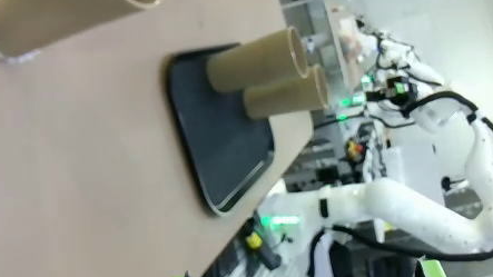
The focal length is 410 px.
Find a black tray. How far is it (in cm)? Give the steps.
Location: (228, 147)
Endpoints: (197, 50), (244, 192)
Size in pixels = sqrt((244 - 197)^2 + (192 - 50)^2) = 150 px
Physical size: about 26.0 cm
Distance from the camera = focal length * physical size / size in pixels = 410 * 26.0 / 150 = 71.1 cm
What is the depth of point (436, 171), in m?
2.54
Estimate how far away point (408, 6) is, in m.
4.83
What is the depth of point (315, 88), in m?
0.74
